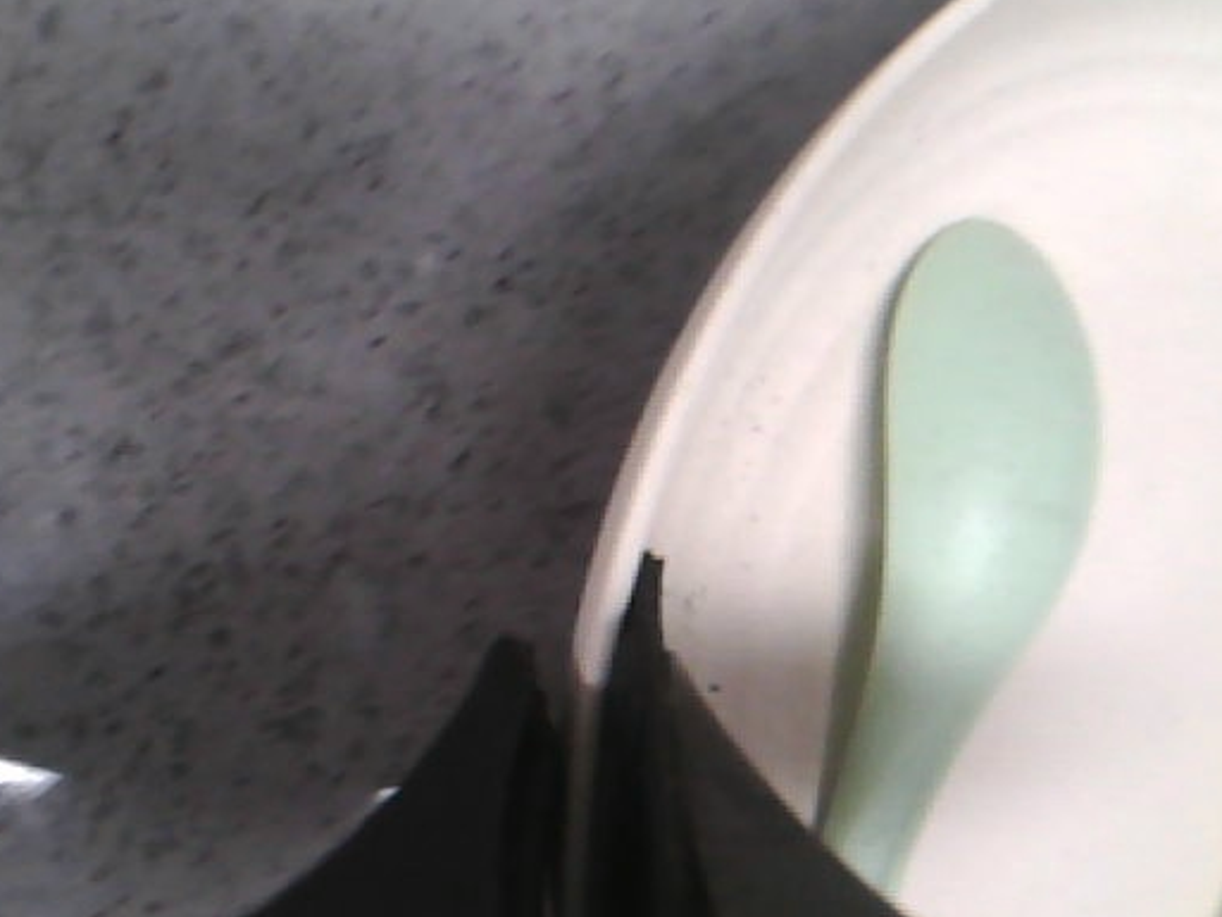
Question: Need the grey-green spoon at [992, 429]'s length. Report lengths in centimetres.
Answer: 7.9 cm

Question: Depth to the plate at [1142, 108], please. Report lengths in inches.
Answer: 6.6 in

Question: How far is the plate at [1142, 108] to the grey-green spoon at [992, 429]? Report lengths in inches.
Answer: 2.0 in

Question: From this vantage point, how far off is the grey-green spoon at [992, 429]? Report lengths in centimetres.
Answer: 16.8 cm

